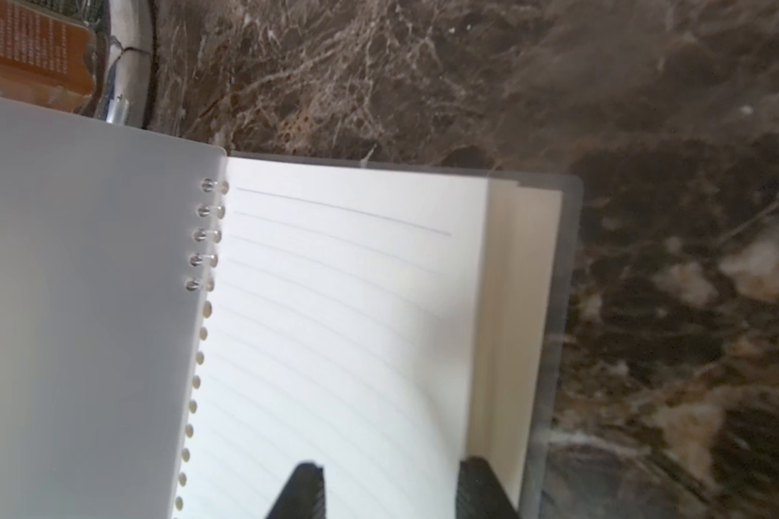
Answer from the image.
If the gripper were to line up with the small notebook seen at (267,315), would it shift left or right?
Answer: Left
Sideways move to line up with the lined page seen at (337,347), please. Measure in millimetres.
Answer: 17 millimetres to the left
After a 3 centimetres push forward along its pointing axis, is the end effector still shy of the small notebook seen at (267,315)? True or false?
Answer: True
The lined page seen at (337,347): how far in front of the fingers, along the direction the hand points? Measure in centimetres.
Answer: 5.3 centimetres
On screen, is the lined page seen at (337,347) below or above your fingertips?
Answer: Above
